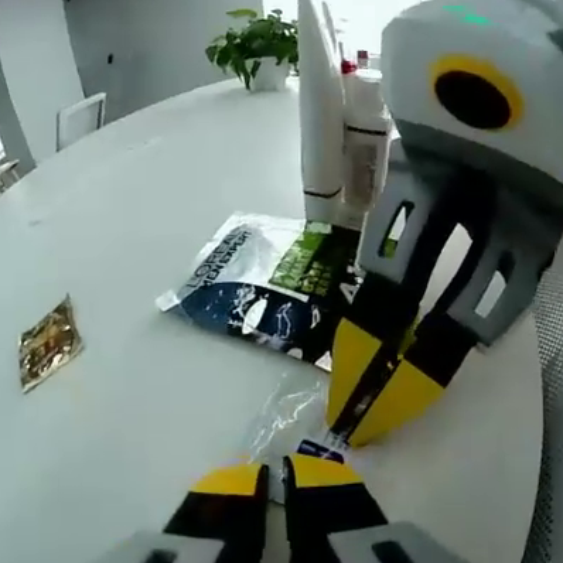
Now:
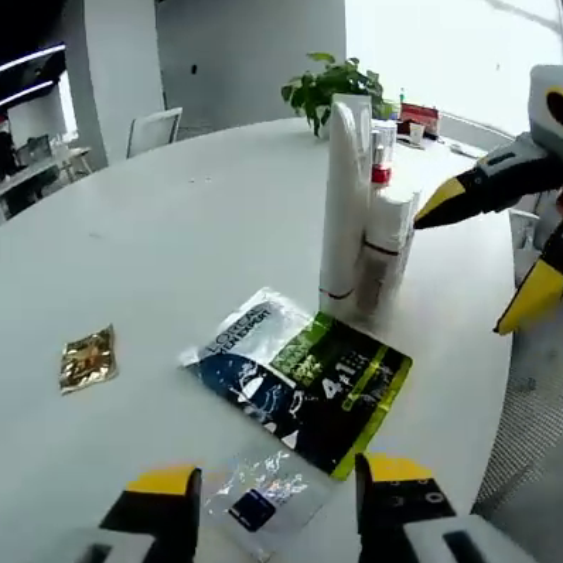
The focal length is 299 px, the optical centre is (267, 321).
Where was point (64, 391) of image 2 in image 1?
[27, 388]
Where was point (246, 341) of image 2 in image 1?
[233, 266]
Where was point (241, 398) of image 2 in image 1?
[245, 329]
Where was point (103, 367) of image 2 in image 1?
[66, 345]
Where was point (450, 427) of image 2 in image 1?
hidden
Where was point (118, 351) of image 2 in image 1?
[79, 322]
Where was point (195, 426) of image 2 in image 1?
[197, 377]
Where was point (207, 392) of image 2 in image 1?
[200, 333]
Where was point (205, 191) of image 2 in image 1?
[146, 152]
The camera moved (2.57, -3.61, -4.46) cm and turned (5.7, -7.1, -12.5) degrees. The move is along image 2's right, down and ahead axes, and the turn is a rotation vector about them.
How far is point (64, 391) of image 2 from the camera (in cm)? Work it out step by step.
In image 1: (27, 388)
Lens distortion: too large to triangulate
Depth by eye ≈ 22.1 cm
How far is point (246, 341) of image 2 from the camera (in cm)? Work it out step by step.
In image 1: (233, 266)
Lens distortion: small
Without the rotation = (233, 266) rotated by (-5.7, 7.1, 12.5) degrees = (279, 294)
Shift in y = 294 − 341 = -47 px
Pixels from centre = 294 − 321 = -27 px
Depth = (focal length × move down − pixels from centre × move ahead) / shift = (299 × (-3.61) − (-27) × (-4.46)) / (-47) = (-1079.39 − 120.42) / (-47) = -1199.81 / (-47) = 25.5 cm
